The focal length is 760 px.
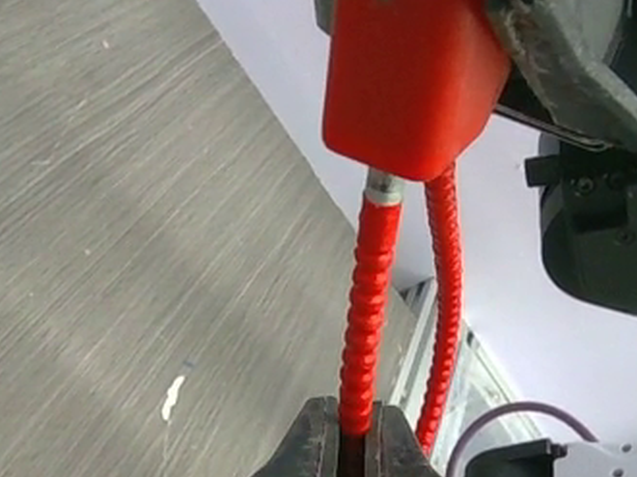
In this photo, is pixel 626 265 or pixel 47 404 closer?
pixel 626 265

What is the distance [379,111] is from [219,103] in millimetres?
510

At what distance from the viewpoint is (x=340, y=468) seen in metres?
0.118

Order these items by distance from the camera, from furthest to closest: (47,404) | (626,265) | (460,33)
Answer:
(47,404), (626,265), (460,33)

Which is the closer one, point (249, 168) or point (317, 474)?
point (317, 474)

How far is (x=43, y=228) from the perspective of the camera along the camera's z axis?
406 mm

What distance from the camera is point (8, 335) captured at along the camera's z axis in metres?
0.362

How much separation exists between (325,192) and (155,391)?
281mm

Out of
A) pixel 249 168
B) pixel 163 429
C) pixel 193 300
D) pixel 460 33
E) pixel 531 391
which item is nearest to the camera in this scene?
pixel 460 33

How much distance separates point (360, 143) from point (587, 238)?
17.8 centimetres

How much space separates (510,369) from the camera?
0.784 m

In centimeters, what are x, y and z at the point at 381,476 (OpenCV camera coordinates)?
(0.8, 3.2, 9.8)

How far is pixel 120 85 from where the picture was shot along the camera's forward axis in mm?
500

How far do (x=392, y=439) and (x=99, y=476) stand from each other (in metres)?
0.291

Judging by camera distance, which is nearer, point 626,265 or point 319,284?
point 626,265

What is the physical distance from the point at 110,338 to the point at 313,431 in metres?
0.310

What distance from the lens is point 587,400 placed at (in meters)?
0.771

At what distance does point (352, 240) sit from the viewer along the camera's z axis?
0.657 metres

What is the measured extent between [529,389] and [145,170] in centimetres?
49.4

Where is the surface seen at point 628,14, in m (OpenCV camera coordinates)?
(0.050, -0.036, 0.125)

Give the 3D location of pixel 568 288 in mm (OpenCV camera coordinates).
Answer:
(88, 18, 262)

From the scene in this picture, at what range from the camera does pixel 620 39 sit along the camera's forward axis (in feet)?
0.414

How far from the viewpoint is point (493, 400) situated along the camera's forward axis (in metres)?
0.746
